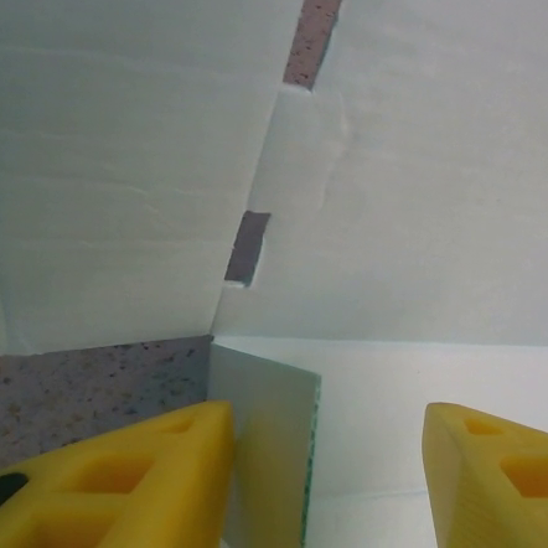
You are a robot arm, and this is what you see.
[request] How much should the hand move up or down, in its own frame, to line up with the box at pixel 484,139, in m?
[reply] 0.051 m up
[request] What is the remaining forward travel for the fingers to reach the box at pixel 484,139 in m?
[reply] roughly 0.020 m
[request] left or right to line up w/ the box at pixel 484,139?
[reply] right
